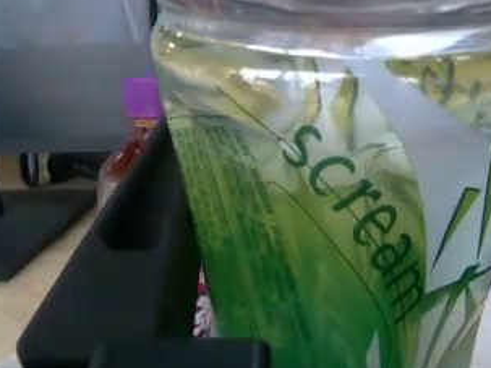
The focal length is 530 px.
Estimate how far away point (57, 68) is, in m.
0.52
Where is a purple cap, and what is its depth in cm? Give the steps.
Location: (141, 96)
Endpoints: (142, 78), (142, 119)
Apparent span = 119 - 78 = 41 px
Real span ≈ 1.9 cm
Distance = focal length · real span / apparent span = 530 · 1.9 / 41 = 24.6 cm
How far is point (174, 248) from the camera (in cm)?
8.4
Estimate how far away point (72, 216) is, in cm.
59.2
